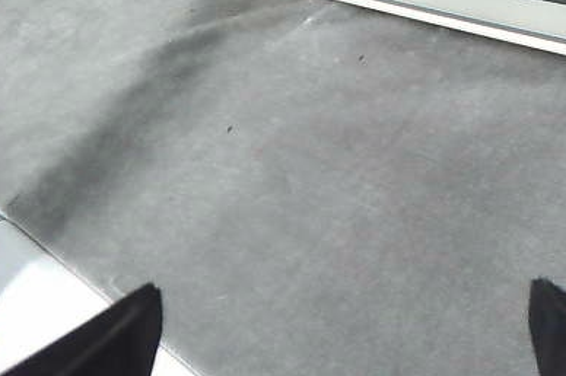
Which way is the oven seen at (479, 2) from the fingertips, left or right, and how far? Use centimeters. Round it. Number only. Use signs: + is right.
9
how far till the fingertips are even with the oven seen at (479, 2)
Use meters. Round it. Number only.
0.33
